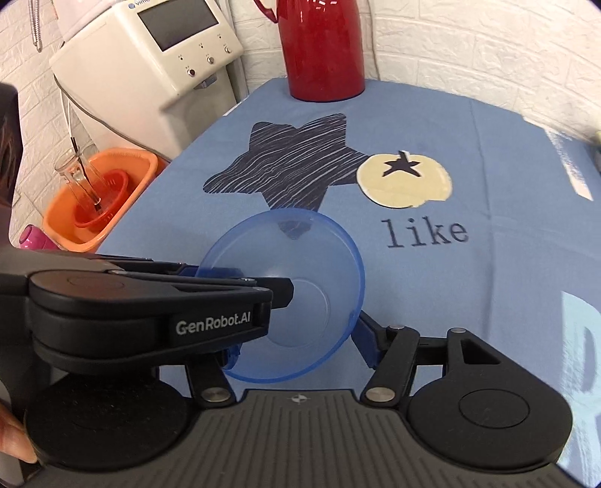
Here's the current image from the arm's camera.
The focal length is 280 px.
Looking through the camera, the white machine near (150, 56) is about 13 in away.
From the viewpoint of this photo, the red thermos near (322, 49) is 14 in away.
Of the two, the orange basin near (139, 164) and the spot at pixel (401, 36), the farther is the orange basin near (139, 164).
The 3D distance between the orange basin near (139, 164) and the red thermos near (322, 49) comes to 18 in.
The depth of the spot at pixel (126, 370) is 2 in.
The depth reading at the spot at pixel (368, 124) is 14 in.
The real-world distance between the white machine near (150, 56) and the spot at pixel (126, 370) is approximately 19 in.
